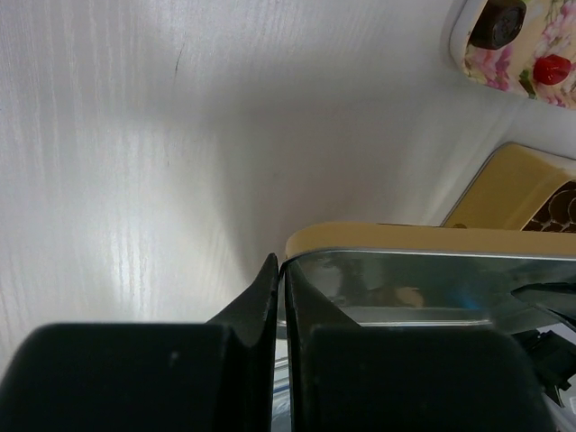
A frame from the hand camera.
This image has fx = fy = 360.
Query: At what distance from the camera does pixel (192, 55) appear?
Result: 14.9 cm
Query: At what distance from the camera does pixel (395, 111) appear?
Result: 22.1 cm
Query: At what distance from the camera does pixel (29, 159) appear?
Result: 14.6 cm
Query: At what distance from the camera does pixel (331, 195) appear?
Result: 24.3 cm
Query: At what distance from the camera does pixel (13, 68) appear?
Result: 12.5 cm
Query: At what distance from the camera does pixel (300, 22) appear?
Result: 16.1 cm
